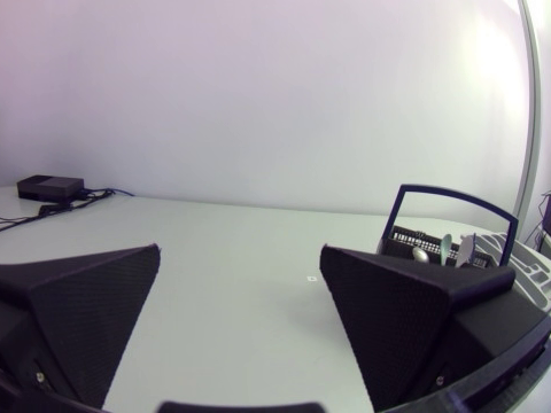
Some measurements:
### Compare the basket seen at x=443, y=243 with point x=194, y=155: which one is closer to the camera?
basket seen at x=443, y=243

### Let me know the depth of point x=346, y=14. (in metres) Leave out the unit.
0.648

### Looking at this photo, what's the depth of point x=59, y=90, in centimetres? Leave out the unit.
60.1

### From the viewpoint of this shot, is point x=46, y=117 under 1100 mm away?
yep

